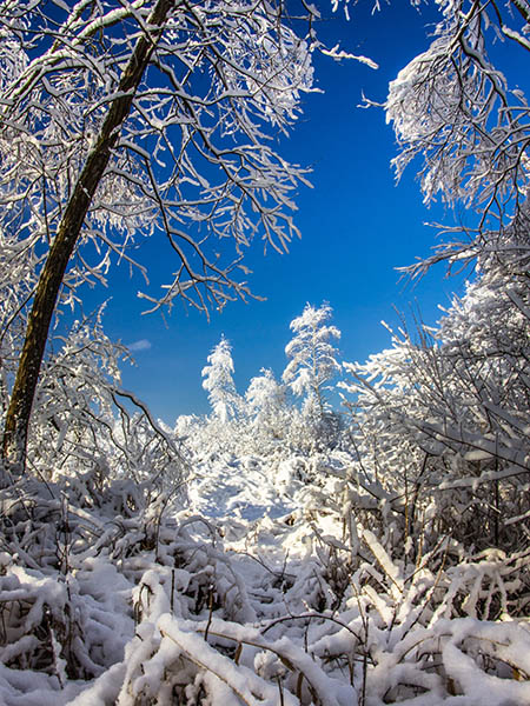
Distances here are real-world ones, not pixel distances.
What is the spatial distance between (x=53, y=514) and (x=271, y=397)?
70.3ft

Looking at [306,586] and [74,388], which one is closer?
[306,586]

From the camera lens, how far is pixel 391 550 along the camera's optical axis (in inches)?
98.3

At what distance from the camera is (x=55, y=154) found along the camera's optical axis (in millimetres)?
5012

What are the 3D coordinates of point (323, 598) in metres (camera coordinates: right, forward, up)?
(0.36, 2.48, -1.51)

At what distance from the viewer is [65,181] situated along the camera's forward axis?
520cm

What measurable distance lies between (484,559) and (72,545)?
7.56 ft

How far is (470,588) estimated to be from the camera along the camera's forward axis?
1.70m

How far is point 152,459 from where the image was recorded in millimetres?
4840

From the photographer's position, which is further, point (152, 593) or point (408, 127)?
point (408, 127)

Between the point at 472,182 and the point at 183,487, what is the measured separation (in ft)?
19.6

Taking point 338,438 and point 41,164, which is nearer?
point 41,164

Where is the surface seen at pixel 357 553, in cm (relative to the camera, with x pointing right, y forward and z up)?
(55, 241, -120)

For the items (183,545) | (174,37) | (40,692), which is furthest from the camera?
(174,37)

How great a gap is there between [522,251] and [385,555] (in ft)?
12.9

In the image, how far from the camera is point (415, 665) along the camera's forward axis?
1.10 meters

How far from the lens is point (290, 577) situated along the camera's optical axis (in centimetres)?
295

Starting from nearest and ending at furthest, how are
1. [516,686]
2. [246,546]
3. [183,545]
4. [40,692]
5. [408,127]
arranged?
[516,686], [40,692], [183,545], [246,546], [408,127]

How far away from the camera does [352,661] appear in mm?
1147

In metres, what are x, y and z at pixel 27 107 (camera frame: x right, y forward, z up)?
(-1.93, 3.29, 2.00)

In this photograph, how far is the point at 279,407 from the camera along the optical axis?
75.0 feet

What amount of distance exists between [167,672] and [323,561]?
172 centimetres

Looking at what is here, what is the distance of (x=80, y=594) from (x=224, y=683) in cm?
124
